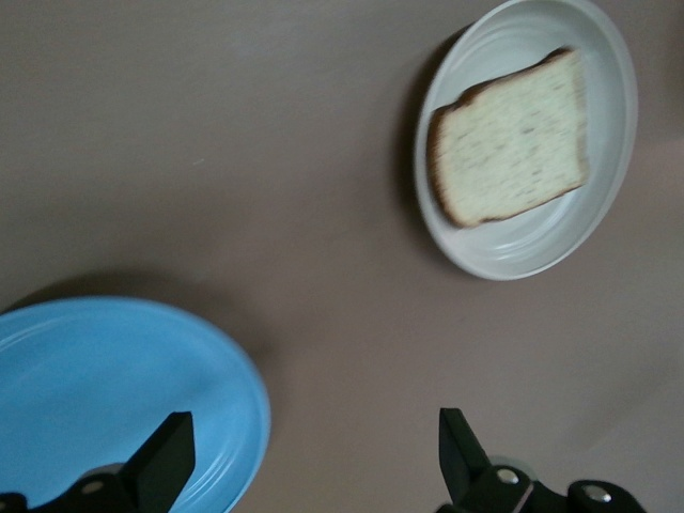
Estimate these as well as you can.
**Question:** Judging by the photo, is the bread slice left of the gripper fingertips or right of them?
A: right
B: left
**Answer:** A: right

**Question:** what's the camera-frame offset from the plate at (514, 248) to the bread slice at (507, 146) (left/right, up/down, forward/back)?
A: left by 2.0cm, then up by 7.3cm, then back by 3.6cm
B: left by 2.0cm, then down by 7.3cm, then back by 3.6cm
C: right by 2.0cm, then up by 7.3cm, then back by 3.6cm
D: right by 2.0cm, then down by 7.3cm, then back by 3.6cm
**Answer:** A: left by 2.0cm, then up by 7.3cm, then back by 3.6cm

